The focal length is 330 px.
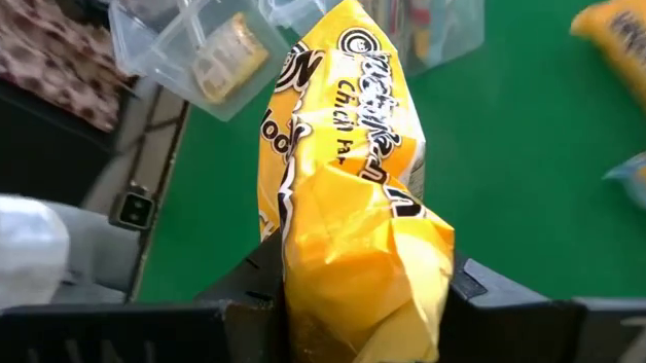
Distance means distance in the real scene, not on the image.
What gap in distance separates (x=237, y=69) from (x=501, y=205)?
355mm

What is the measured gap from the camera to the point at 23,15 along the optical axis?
203.8 cm

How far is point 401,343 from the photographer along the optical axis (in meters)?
0.062

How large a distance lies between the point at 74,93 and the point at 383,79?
9.226 feet

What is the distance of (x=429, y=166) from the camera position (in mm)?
309

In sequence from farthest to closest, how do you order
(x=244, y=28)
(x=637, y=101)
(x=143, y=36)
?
1. (x=143, y=36)
2. (x=244, y=28)
3. (x=637, y=101)

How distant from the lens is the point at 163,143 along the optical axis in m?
2.203

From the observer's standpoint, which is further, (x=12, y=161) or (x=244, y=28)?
(x=12, y=161)

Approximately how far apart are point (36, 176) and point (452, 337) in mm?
2708

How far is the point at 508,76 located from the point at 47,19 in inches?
112.89

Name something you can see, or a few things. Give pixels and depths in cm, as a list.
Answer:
- packet (349, 221): 6.8 cm

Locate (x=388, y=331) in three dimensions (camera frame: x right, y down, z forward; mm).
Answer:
(12, 28, 63)

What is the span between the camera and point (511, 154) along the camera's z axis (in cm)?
27.7

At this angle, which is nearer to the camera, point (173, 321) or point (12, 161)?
point (173, 321)

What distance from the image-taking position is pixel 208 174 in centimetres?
46.5

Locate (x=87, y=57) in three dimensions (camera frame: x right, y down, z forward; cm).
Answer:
(-167.4, -88.8, 234.8)

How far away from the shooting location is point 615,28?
0.810 ft

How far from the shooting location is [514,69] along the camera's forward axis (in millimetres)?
306
